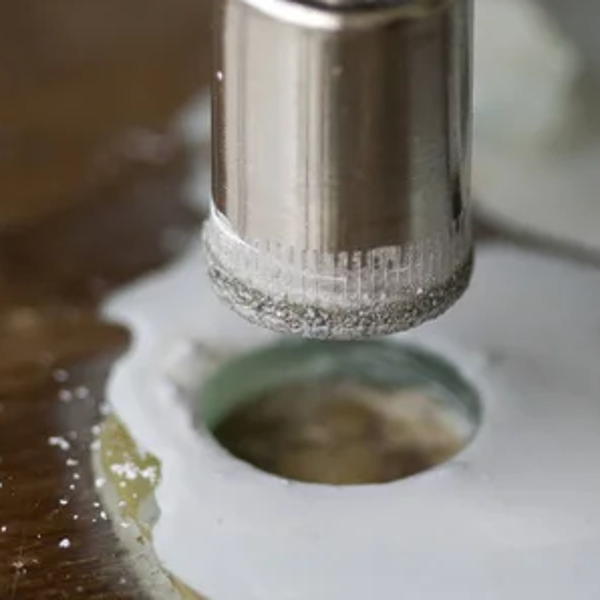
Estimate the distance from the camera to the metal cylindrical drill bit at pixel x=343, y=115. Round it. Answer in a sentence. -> Looking through the camera, the metal cylindrical drill bit at pixel x=343, y=115 is about 11 inches away.
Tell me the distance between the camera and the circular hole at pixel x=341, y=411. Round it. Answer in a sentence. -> In camera coordinates, the circular hole at pixel x=341, y=411 has a depth of 12 inches.
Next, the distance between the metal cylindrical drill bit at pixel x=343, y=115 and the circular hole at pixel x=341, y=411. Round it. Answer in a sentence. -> As the crow flies, the metal cylindrical drill bit at pixel x=343, y=115 to the circular hole at pixel x=341, y=411 is 2 inches.
